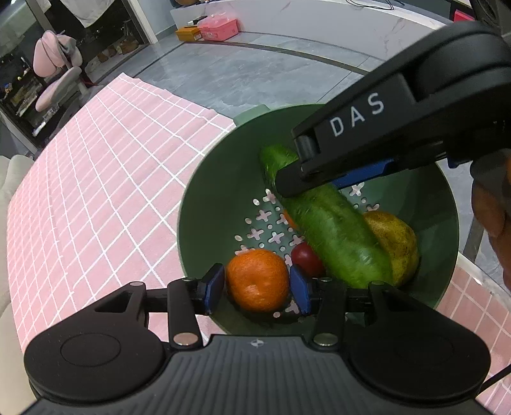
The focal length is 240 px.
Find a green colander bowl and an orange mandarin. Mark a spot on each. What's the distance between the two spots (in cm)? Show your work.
Green colander bowl: pixel (204, 204), depth ≈ 18.1 cm
Orange mandarin: pixel (257, 279), depth ≈ 13.8 cm
Offset across the image ≈ 6.1 cm
Depth offset = 18.1 − 13.8 = 4.3 cm
Distance = √(offset across the image² + depth offset²) = √(6.1² + 4.3²) = 7.5 cm
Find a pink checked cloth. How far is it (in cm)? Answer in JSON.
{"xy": [96, 179], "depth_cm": 34.0}
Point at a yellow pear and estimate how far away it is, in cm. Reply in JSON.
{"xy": [396, 243], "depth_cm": 13.3}
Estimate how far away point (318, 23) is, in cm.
105.1
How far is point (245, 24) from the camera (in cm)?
139.3
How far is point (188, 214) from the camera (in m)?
0.166
